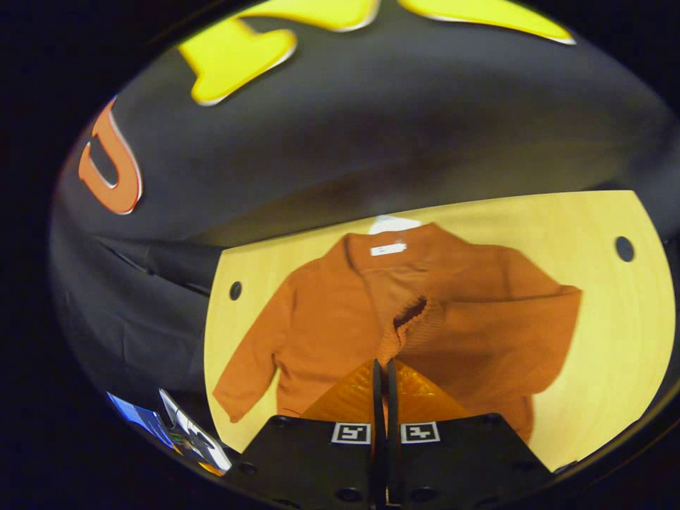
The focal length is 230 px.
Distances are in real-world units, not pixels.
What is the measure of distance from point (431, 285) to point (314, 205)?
0.246 metres

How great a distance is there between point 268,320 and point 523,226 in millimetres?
526

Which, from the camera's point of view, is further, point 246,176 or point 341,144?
point 246,176

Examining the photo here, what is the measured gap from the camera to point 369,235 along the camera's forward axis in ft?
1.365

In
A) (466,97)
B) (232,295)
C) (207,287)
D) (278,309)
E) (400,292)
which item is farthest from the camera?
(207,287)

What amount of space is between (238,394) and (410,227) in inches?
22.39

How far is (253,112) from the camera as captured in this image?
0.563 ft

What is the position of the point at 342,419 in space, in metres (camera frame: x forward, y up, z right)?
(0.076, -0.082, -0.004)

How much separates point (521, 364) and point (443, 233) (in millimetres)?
260

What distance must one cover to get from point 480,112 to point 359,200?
9.92 inches

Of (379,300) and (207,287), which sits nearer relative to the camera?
(379,300)

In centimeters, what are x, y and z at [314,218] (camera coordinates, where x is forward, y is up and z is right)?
(44.7, 8.2, -5.2)

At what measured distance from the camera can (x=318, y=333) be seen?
0.361m

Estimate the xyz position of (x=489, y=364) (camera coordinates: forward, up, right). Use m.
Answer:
(0.211, -0.161, 0.183)

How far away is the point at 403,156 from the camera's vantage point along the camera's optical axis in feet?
0.827

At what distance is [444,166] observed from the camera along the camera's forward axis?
265 mm

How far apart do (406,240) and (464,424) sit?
1.136 feet

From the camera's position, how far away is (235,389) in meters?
0.409

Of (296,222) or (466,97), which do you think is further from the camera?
(296,222)

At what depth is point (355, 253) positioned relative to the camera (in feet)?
1.331

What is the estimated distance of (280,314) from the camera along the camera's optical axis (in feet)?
1.398

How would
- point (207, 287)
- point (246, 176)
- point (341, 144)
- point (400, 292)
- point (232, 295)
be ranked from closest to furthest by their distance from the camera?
point (341, 144)
point (246, 176)
point (400, 292)
point (232, 295)
point (207, 287)

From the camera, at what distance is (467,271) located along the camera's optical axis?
0.967 feet
